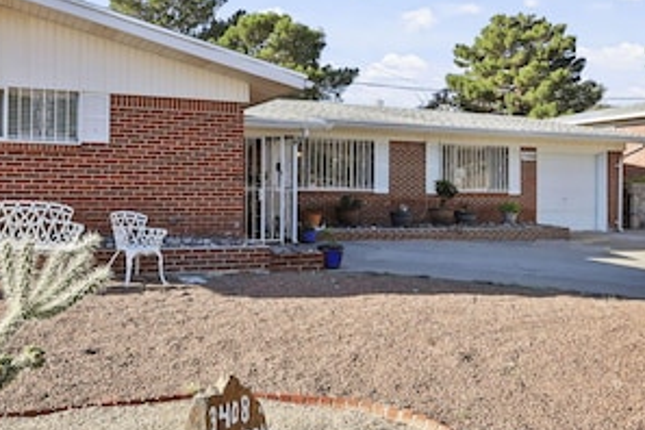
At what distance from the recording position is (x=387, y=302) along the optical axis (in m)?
8.46

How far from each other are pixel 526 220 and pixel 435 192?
2893 millimetres

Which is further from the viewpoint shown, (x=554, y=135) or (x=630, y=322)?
(x=554, y=135)

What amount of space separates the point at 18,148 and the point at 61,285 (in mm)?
8597

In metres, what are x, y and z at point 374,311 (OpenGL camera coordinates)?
(0.48, -0.92, -7.98)

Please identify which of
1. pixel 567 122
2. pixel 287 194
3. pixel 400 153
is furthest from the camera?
pixel 567 122

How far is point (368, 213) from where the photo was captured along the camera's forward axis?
18559mm

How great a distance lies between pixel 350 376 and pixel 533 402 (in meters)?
1.23

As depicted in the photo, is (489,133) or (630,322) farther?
(489,133)

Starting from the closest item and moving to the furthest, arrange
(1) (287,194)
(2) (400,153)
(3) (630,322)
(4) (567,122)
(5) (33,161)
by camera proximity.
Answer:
(3) (630,322) < (5) (33,161) < (1) (287,194) < (2) (400,153) < (4) (567,122)

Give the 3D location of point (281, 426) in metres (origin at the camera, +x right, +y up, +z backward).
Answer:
(-0.24, -1.17, -4.59)

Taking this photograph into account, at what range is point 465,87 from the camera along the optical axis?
3890 centimetres

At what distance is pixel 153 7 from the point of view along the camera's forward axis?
3454 cm

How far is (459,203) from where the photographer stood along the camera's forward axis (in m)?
19.7

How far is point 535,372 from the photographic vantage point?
614 centimetres

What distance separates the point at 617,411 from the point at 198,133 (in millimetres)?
7656

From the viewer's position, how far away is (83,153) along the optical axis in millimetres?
10893

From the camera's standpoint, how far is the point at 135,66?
11195 mm

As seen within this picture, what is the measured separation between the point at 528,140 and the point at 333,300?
43.3ft

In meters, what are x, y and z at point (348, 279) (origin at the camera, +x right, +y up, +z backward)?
(0.32, -0.82, -10.61)

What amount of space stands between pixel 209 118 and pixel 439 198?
883 cm

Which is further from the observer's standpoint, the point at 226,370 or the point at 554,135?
the point at 554,135

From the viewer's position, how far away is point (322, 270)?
1166 centimetres
